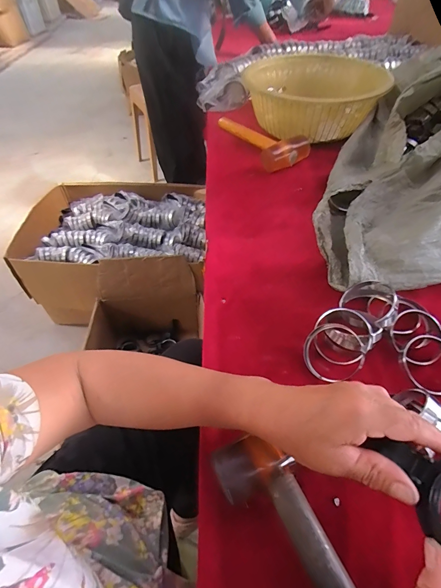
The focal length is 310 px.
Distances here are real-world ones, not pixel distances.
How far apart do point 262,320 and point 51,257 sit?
0.928m

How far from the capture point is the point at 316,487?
0.322 m

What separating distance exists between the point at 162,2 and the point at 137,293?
39.33 inches

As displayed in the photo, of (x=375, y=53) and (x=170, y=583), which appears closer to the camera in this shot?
(x=170, y=583)

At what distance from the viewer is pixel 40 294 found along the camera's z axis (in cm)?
117.3

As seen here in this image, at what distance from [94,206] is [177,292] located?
1.974ft

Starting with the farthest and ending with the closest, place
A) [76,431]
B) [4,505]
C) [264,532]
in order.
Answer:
[76,431] → [264,532] → [4,505]

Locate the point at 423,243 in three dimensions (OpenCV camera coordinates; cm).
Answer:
(30.0, -7.5, 45.9)

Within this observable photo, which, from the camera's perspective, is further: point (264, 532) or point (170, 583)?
point (170, 583)

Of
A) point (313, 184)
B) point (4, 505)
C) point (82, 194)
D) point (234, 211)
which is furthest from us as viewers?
point (82, 194)

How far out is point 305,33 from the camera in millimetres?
1893

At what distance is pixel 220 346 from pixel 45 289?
3.167 feet

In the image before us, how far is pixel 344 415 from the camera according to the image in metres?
0.226

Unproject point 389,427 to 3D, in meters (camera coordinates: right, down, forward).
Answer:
(0.121, 0.095, 0.222)

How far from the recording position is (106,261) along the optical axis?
100.6 cm

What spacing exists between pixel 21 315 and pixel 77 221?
21.77 inches

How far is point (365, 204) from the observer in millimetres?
587

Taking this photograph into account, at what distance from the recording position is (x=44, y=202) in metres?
1.369

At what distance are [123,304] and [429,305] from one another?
0.919 m

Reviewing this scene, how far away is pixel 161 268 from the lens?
3.338 feet

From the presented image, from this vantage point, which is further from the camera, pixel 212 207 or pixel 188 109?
pixel 188 109

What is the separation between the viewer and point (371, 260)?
477 mm

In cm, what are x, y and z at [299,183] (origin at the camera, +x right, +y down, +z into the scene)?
(18.0, -25.2, 71.2)
